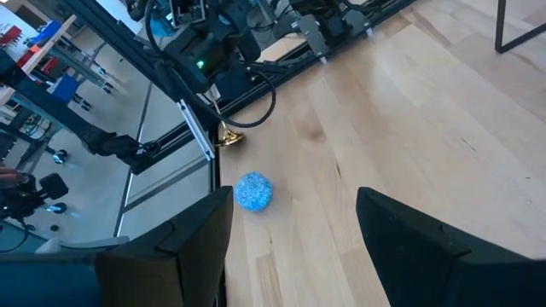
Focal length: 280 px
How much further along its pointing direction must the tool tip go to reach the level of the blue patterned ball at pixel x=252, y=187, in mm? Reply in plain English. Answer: The forward distance from the fingertips along the approach axis to the blue patterned ball at pixel x=252, y=187 is 314 millimeters.
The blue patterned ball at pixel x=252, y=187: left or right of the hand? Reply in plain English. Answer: With respect to the fingers, the blue patterned ball at pixel x=252, y=187 is located on the left.
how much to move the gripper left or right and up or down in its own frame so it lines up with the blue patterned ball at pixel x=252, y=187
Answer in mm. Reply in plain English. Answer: To center the blue patterned ball at pixel x=252, y=187 on the tool axis, the gripper moves 42 millimeters to the left and 162 millimeters down.
